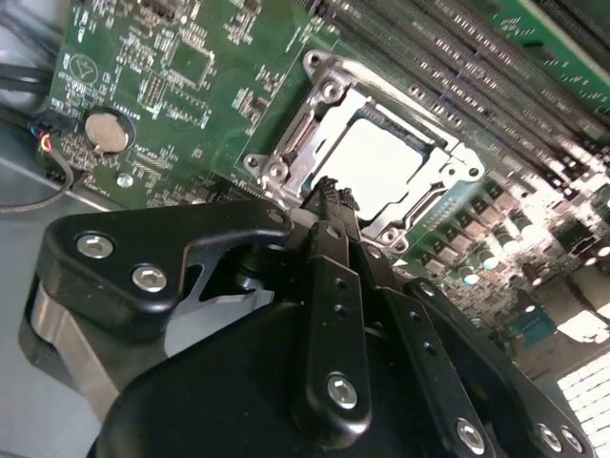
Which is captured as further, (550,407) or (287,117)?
(287,117)

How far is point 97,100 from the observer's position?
175 mm

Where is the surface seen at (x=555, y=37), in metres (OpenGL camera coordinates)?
(0.083, 0.063, -0.123)

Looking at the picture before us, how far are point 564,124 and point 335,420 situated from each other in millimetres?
175

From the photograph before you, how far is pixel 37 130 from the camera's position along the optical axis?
0.165 metres

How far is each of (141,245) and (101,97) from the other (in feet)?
0.432

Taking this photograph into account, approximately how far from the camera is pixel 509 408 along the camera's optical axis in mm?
83

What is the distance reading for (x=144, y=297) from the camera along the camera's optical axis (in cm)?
6.6

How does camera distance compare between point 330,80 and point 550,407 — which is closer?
point 550,407

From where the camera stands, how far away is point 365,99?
0.163 m

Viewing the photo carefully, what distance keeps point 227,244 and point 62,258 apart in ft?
0.123

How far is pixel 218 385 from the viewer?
2.43 inches

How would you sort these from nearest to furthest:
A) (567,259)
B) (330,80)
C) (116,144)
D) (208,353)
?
(208,353), (330,80), (116,144), (567,259)

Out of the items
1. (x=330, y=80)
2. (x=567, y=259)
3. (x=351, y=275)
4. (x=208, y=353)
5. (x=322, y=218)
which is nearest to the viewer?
(x=208, y=353)

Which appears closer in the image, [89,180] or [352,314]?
[352,314]

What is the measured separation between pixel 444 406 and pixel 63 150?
0.204 metres

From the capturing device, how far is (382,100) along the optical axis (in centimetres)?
16.7

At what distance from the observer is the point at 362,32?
152 millimetres

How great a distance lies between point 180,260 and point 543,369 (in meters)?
0.240

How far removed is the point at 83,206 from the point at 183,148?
0.206 feet

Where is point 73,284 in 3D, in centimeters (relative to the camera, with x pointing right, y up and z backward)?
(-4.0, -1.0, -6.5)

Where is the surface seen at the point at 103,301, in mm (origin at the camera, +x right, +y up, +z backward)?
(-35, -13, -65)

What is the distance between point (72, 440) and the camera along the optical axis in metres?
0.123
